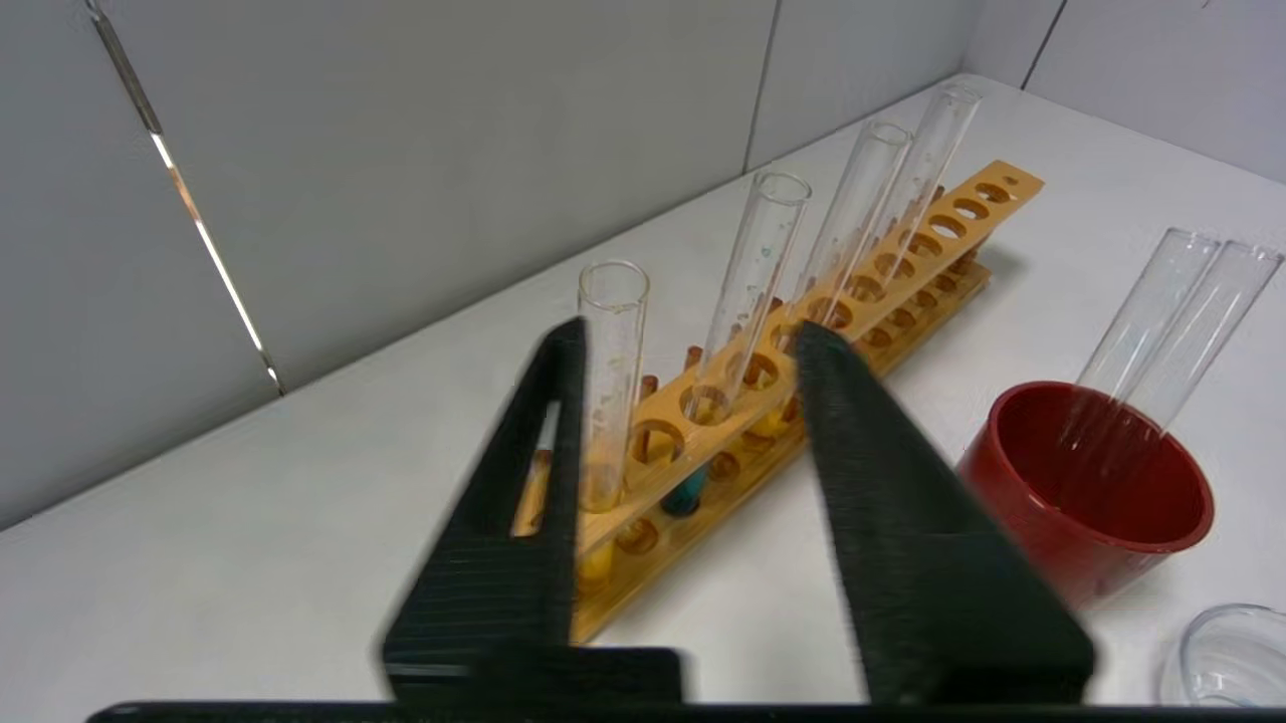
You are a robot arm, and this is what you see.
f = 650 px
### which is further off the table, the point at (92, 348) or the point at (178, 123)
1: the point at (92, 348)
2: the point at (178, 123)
2: the point at (178, 123)

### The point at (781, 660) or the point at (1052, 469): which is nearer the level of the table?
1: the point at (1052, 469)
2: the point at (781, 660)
2: the point at (781, 660)

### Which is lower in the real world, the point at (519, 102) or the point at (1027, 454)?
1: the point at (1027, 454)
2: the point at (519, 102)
1: the point at (1027, 454)

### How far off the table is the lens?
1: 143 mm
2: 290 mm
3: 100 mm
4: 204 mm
2: 290 mm

